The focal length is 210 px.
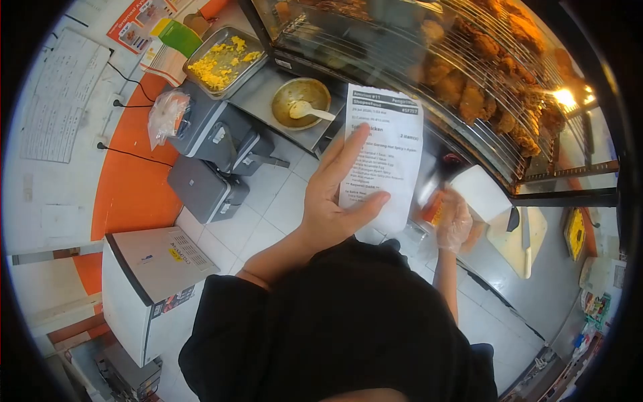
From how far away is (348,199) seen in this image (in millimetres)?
219

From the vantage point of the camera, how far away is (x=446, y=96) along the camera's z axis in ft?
1.232

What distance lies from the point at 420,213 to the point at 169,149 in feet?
4.951

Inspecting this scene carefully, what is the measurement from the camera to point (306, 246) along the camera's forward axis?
0.791 feet

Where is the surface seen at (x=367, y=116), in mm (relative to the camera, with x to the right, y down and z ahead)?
(46, -81, 177)

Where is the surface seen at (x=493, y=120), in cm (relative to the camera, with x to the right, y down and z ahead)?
(44.3, -20.6, 34.4)

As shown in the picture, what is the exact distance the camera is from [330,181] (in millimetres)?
192

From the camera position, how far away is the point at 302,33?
0.447 m

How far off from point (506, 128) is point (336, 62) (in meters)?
0.512

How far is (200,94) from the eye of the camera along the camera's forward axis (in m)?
0.726

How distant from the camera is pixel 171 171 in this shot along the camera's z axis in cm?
122.2

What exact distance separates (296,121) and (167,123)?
53.6cm

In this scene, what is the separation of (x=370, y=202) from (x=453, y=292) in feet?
1.110

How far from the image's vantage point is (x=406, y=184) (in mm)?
200

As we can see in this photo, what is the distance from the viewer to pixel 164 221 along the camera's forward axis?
54.55 inches

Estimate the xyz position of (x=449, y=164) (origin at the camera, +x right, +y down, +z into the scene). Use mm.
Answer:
(367, -105, 485)
